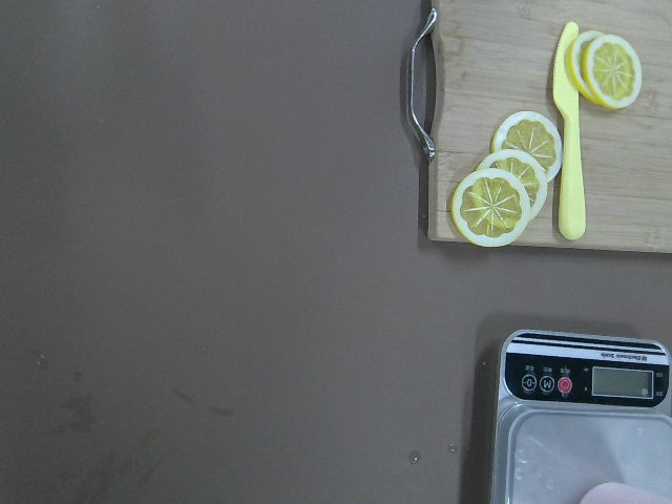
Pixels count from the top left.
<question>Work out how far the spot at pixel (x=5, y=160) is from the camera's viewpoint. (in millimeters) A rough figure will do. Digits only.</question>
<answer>319</answer>
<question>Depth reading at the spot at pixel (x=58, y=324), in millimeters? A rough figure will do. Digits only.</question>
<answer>319</answer>
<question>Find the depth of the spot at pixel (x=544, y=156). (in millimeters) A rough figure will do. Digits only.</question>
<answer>369</answer>
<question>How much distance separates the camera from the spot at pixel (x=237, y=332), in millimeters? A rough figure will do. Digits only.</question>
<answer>340</answer>
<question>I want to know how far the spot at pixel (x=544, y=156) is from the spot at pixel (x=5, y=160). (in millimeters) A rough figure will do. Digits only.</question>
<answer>378</answer>
